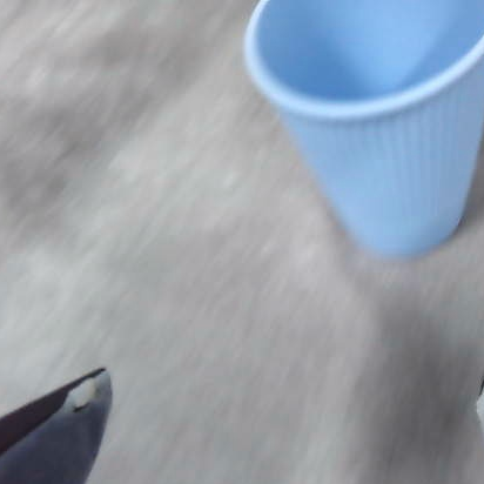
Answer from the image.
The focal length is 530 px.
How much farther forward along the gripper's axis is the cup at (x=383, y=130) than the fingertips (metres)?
Along where the gripper points, the separation between its tips and the cup at (x=383, y=130) is 0.045 m.
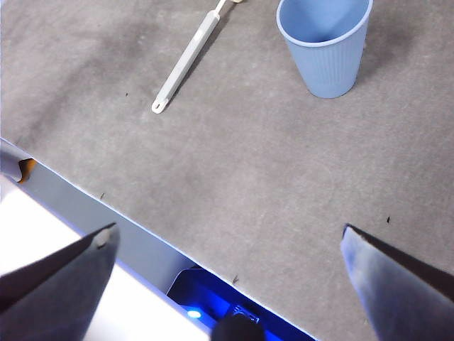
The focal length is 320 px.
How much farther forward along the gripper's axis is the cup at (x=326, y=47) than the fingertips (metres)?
Along where the gripper points, the separation between its tips and the cup at (x=326, y=47) is 0.176 m.
